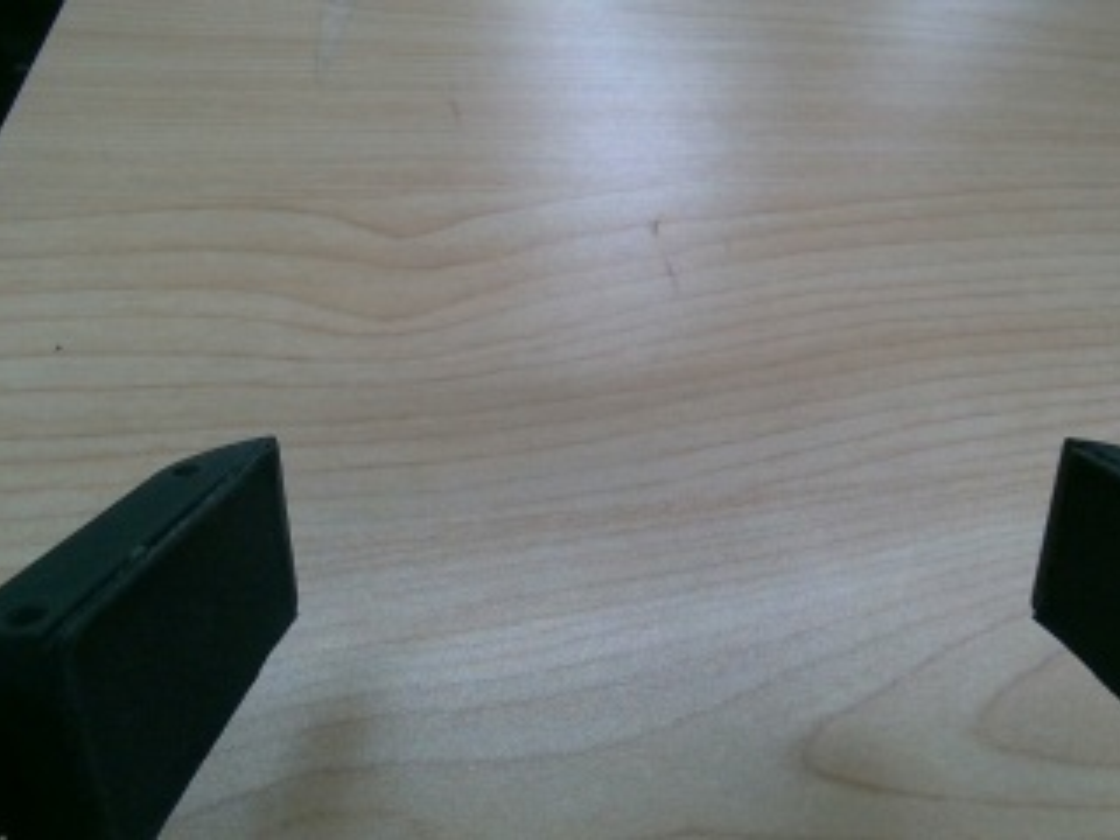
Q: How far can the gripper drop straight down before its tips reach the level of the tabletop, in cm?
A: I'd estimate 2 centimeters.
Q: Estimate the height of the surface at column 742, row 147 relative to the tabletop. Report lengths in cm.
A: Its height is 0 centimeters.
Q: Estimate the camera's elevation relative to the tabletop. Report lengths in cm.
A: It's 11 centimeters up.
